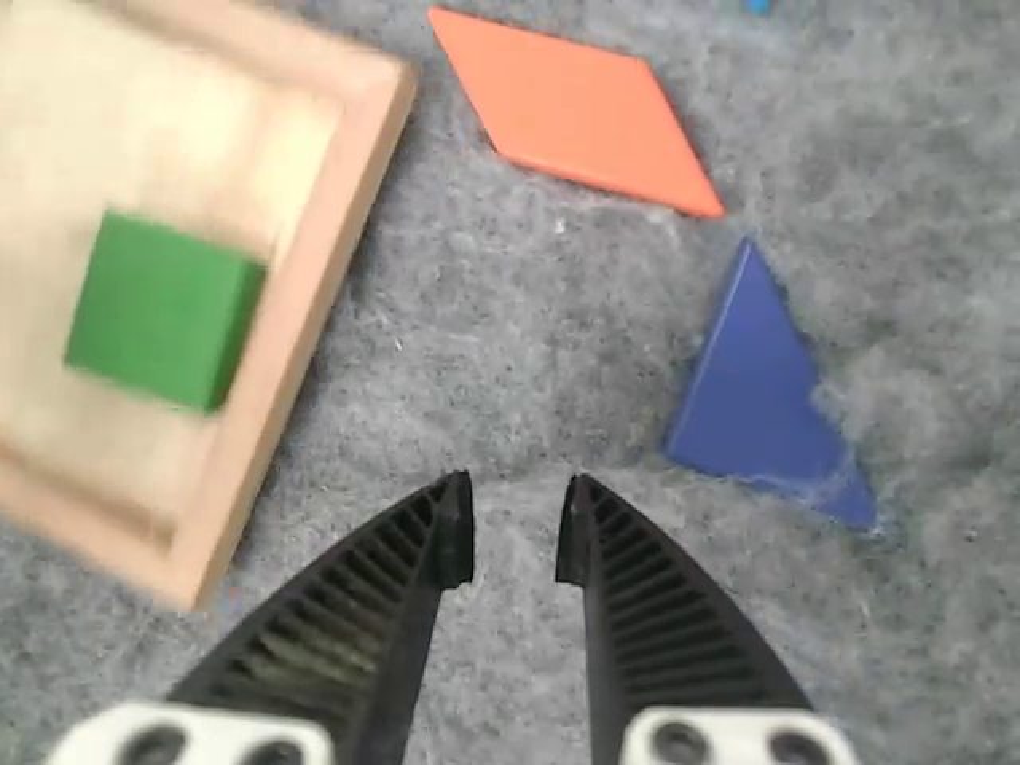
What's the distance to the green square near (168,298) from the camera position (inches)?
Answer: 6.4in
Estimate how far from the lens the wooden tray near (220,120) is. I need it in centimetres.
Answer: 16.6cm
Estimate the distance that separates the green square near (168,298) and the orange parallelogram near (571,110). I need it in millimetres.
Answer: 97mm
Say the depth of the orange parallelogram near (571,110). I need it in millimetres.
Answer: 149mm
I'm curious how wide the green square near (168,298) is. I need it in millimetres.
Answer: 39mm
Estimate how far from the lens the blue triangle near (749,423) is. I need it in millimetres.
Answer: 148mm
